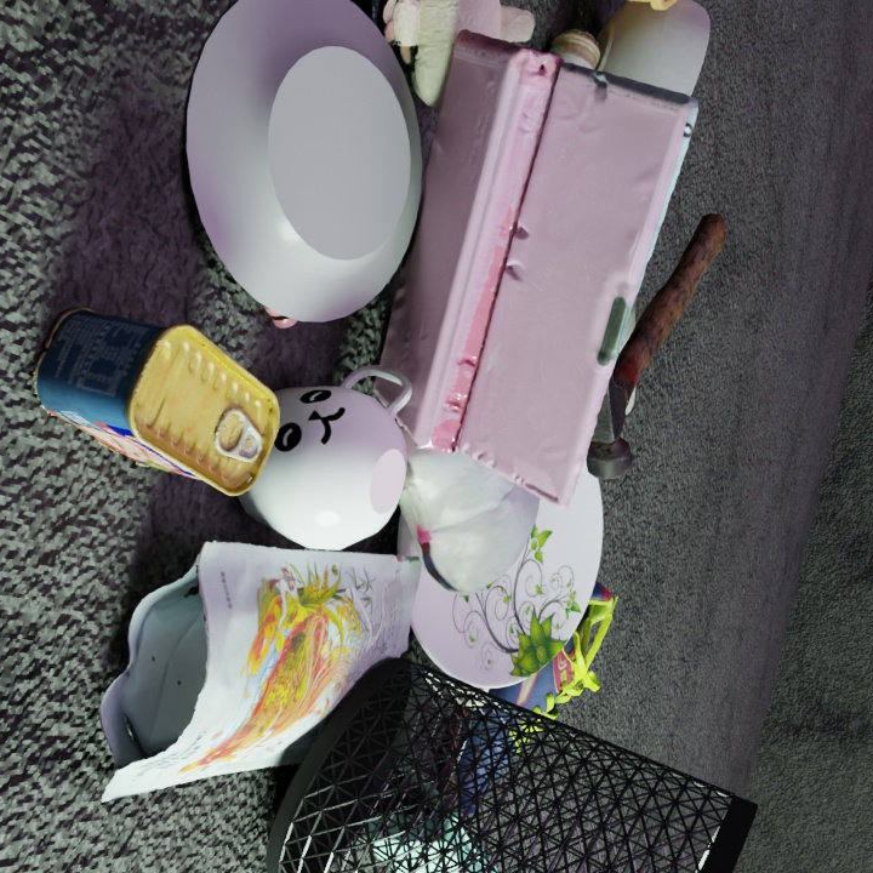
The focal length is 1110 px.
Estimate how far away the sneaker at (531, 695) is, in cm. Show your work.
Edges: (602, 585), (462, 812)
Physical span across the view ≈ 23.1 cm
Apparent span = √((602 − 462)² + (812 − 585)²) = 267 px
Depth = focal length × physical span / apparent span = 1110 × 23.1 / 267 = 96.0 cm
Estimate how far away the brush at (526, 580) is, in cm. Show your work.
Edges: (546, 505), (539, 712)
Physical span across the view ≈ 17.5 cm
Apparent span = √((546 − 539)² + (712 − 505)²) = 207 px
Depth = focal length × physical span / apparent span = 1110 × 17.5 / 207 = 93.8 cm
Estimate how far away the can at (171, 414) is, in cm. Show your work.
Edges: (46, 341), (273, 445)
Physical span across the view ≈ 11.2 cm
Apparent span = √((273 − 46)² + (445 − 341)²) = 250 px
Depth = focal length × physical span / apparent span = 1110 × 11.2 / 250 = 49.7 cm
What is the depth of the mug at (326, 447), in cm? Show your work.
Edges: (351, 372), (350, 546)
Physical span across the view ≈ 9.7 cm
Apparent span = √((351 − 350)² + (546 − 372)²) = 174 px
Depth = focal length × physical span / apparent span = 1110 × 9.7 / 174 = 61.9 cm
